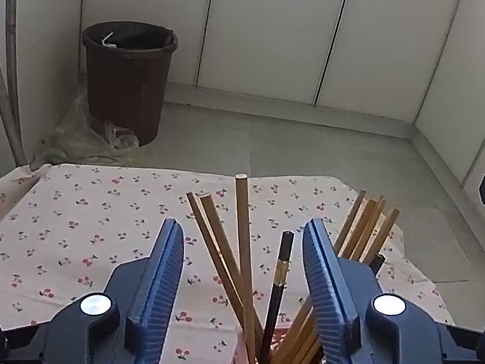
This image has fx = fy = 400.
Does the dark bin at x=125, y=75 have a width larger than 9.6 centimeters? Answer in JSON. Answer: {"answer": true}
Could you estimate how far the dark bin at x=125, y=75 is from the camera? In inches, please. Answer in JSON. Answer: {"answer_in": 36.7}
